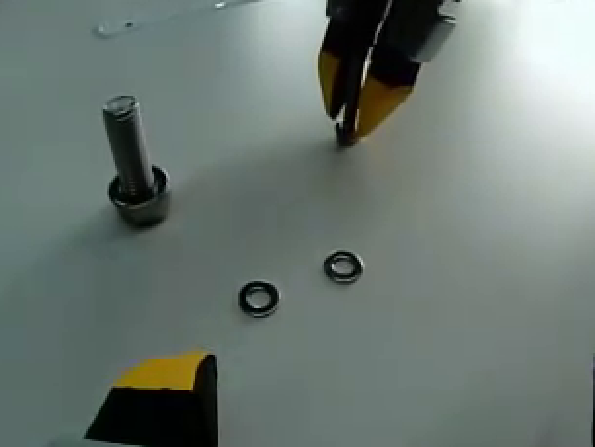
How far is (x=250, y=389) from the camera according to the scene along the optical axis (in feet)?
0.525

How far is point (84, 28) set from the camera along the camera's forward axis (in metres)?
0.459

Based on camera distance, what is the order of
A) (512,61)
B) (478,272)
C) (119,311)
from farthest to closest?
1. (512,61)
2. (478,272)
3. (119,311)

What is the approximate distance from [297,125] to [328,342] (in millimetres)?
174

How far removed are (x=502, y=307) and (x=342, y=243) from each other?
0.090 m

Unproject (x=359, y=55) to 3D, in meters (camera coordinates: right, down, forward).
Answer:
(0.037, -0.107, 0.249)

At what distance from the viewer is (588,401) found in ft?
0.479

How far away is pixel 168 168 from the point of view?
25.8 centimetres

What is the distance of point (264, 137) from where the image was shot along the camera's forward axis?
285 mm

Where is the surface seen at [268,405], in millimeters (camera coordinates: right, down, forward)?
(-14, 72, 155)

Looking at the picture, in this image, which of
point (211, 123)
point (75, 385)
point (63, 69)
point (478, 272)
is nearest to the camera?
point (75, 385)

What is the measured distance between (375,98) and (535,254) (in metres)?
0.136

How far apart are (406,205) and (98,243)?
180mm

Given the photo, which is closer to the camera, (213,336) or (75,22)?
(213,336)

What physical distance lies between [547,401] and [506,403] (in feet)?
0.070

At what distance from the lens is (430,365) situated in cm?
16.7

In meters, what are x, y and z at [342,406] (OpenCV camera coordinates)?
(0.015, 0.074, 0.155)

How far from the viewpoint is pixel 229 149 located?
0.900ft

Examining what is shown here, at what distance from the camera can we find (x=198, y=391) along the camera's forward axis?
0.099m

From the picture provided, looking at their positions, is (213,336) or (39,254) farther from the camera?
(39,254)

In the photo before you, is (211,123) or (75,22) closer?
(211,123)

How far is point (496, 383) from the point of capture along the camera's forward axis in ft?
0.521

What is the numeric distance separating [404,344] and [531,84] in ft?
1.215
